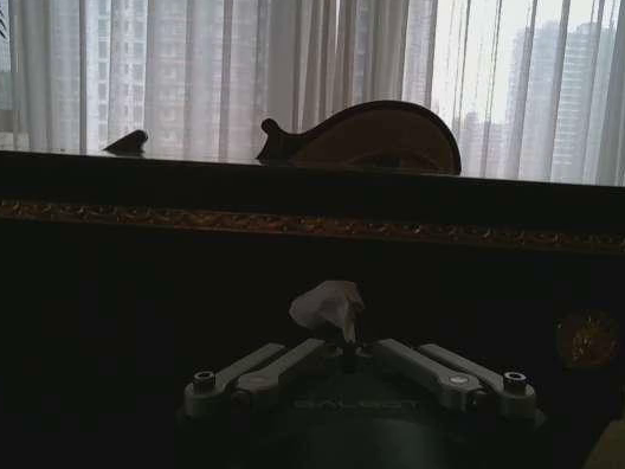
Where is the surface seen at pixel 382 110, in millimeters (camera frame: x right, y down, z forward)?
(286, -501, 1858)

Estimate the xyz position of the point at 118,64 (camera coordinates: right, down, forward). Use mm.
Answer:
(-1018, -896, 2423)

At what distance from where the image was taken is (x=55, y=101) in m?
2.467

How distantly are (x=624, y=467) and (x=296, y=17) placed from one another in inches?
90.94

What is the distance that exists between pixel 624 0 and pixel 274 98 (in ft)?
6.246

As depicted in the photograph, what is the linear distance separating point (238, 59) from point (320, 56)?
1.409 ft

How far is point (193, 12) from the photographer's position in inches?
93.86

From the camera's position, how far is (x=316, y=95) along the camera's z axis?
2.443m

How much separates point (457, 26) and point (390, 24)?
354 millimetres

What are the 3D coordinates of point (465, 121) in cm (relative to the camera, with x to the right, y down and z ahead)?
(82.1, -60.6, 244.5)

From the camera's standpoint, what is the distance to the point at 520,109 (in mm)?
2410

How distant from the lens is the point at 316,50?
2407mm

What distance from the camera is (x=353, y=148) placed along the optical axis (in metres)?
1.825

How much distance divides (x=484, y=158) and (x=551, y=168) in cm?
35.9

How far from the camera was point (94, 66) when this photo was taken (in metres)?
2.434

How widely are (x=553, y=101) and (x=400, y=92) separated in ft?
2.644

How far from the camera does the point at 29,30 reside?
2.421 metres

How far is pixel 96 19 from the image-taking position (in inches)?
94.48
